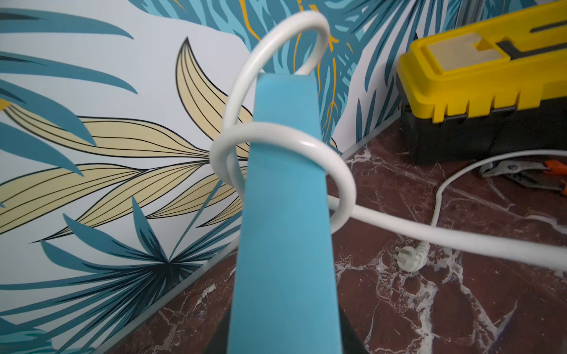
<question>What's farther from the viewpoint: point [455, 145] or point [500, 80]?</question>
<answer>point [455, 145]</answer>
<question>What's farther from the viewpoint: point [433, 265] or point [357, 103]?</question>
<answer>point [357, 103]</answer>
<question>What's farther from the viewpoint: point [98, 39] or point [354, 35]?</question>
<answer>point [354, 35]</answer>
<question>How far off is point [344, 85] from whoever took this picture? [cm]</question>
<answer>42.8</answer>
